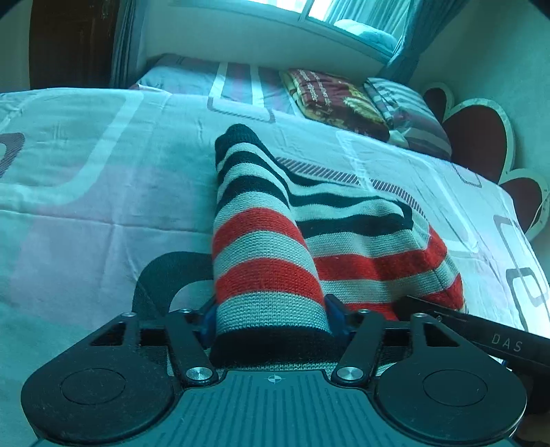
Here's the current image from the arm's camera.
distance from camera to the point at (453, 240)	337 mm
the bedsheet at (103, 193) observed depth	196 mm
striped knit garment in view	yes
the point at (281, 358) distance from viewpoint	99 mm
